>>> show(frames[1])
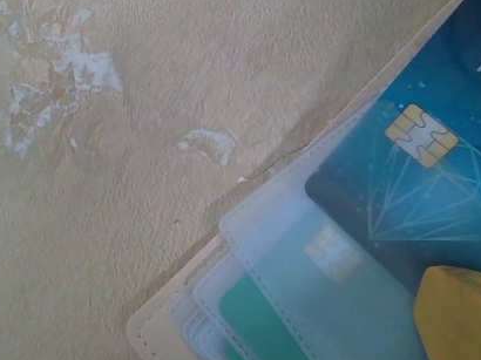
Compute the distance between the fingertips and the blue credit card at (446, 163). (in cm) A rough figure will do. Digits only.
6

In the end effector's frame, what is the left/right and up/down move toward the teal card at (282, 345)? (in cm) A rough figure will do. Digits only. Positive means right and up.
(2, -2)

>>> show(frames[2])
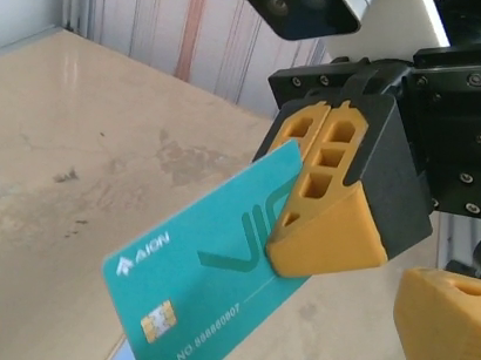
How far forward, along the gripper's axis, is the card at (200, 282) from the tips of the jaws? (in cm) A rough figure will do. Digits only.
4

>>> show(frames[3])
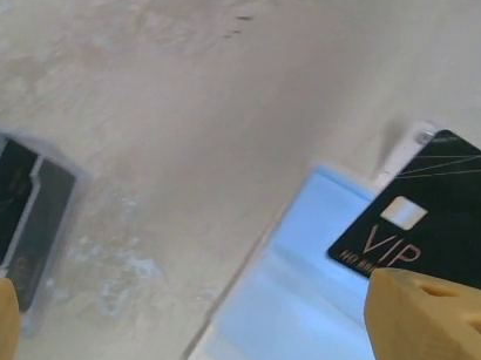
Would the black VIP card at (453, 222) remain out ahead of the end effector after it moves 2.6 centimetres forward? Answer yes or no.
Yes.

